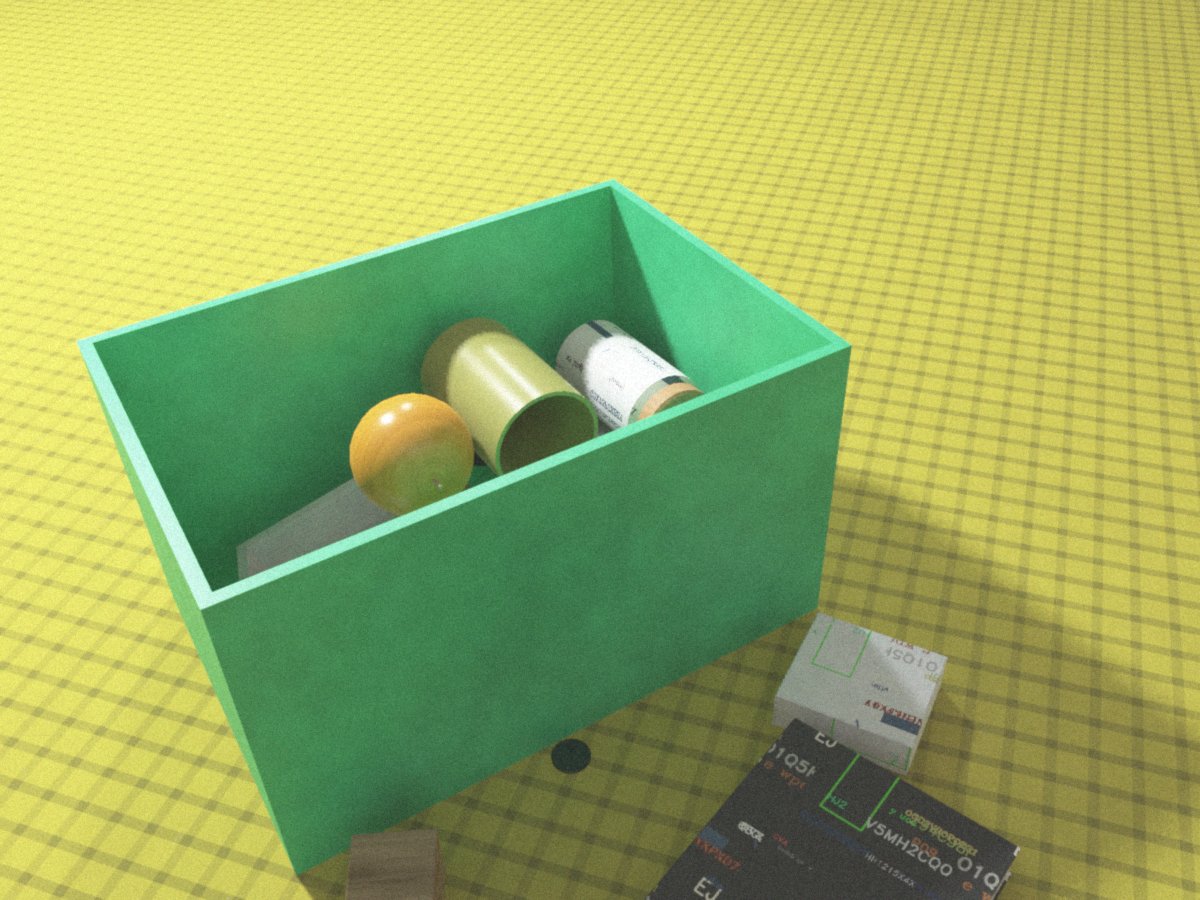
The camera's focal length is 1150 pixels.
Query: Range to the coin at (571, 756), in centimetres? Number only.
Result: 71
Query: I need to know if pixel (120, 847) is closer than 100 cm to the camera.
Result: yes
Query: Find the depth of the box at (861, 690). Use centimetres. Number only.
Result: 71
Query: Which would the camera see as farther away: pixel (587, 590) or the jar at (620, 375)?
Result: jar at (620, 375)
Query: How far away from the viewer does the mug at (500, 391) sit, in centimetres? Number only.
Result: 73
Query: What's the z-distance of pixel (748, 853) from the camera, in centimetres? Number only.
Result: 63
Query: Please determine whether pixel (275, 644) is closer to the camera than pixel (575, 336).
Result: yes
